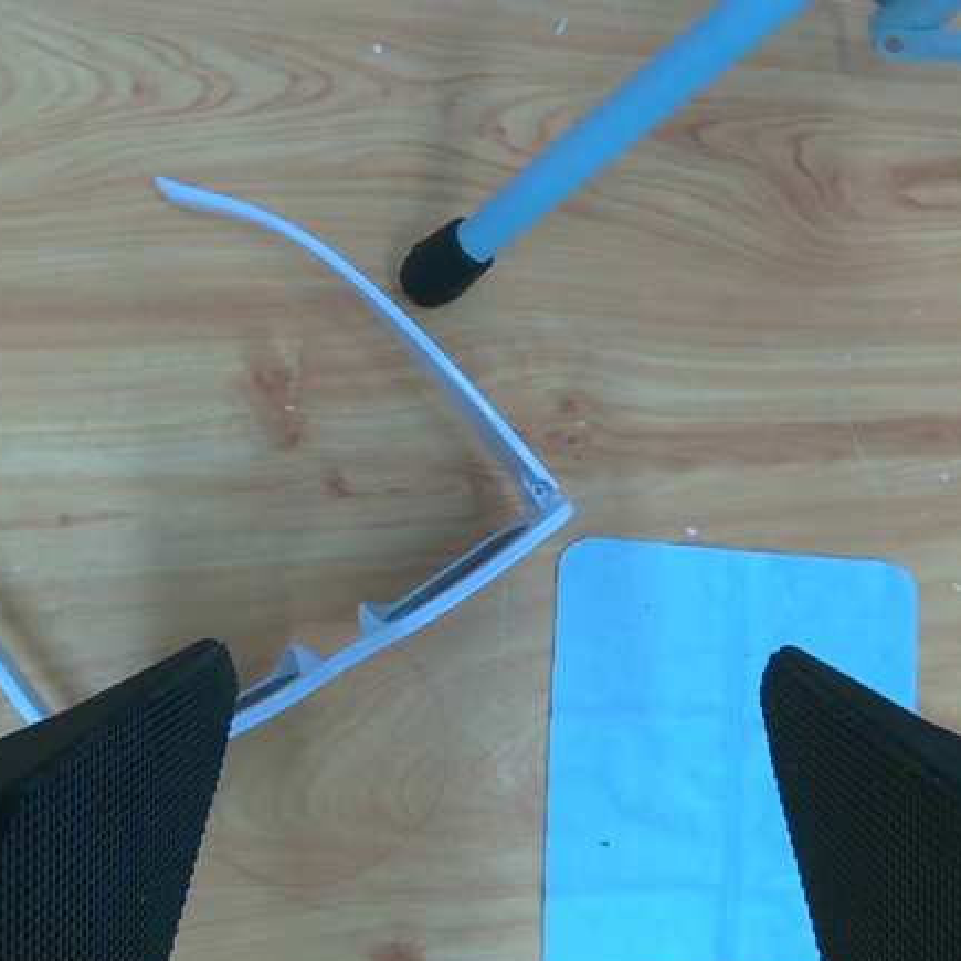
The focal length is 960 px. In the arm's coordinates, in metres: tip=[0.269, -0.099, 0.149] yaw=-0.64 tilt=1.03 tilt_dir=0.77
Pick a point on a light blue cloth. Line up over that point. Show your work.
Light blue cloth: at (670, 871)
Going straight down, the gripper lands at: (370, 662)
Offset right in the image ≈ 0.098 m
Offset up in the image ≈ -0.064 m
Image right, in the arm's axes = (cos(yaw), sin(yaw)) = (cos(-0.64), sin(-0.64)) = (0.802, -0.597)
Image up, in the arm's axes = (-sin(yaw), cos(yaw)) = (0.597, 0.802)
Move = offset right * image right + offset up * image up = 0.098 * (0.802, -0.597) + (-0.064) * (0.597, 0.802) = (0.040, -0.110) m
Goal = tip + move = (0.269, -0.099) + (0.040, -0.110) = (0.309, -0.209) m
Length of the move = sqrt(0.040^2 + (-0.110)^2) = 0.117 m
Lined up already (within 0.02 m)? 0.117 >= 0.02, so no
